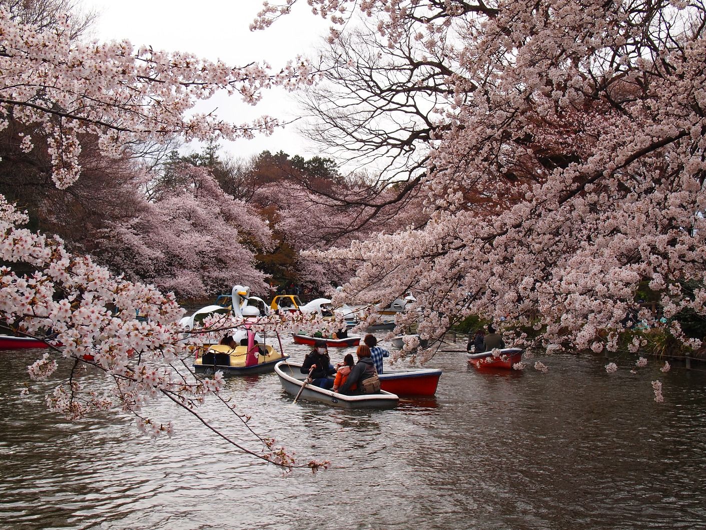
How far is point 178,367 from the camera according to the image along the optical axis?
18.9 meters

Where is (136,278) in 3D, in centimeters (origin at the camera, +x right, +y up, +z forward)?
(-1098, -70, 3353)

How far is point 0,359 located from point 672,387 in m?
19.1

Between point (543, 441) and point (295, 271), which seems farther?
point (295, 271)

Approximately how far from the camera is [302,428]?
1182 centimetres

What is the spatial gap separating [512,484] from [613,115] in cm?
839

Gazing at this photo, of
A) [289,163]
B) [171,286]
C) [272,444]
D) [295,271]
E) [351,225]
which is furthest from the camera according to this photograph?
[289,163]

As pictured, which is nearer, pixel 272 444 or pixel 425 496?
pixel 272 444

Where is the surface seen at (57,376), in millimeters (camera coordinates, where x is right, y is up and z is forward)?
(-7603, -2862, 16969)

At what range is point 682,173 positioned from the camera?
21.8ft

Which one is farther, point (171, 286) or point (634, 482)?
point (171, 286)

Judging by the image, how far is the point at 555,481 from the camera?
8594 mm

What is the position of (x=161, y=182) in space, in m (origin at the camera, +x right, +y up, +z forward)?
(-14.38, 6.19, 49.66)

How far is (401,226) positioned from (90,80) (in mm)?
27783

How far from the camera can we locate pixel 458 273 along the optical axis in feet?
27.7

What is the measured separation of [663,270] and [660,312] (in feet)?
8.37

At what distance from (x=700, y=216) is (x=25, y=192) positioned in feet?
66.9

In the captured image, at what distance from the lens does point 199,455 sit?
10070 mm

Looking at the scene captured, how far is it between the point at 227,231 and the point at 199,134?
122 feet

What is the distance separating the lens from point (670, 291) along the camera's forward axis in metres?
6.48

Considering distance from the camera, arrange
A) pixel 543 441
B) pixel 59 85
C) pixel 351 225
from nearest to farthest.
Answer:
pixel 59 85 → pixel 543 441 → pixel 351 225

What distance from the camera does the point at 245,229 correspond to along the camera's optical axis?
47438mm

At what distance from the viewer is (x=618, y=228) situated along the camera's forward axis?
7258 mm
